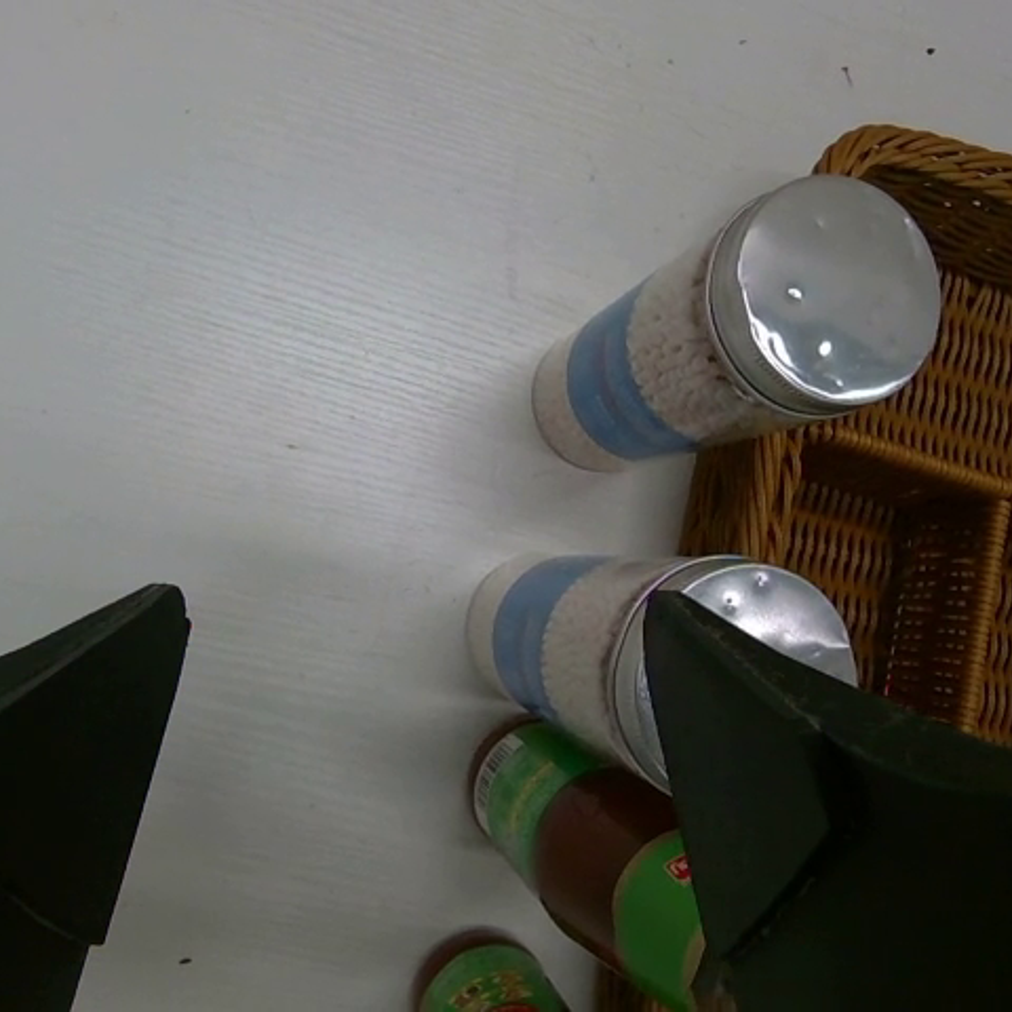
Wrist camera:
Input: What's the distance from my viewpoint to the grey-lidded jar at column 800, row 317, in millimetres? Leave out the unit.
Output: 193
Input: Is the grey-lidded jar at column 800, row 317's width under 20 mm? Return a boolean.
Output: false
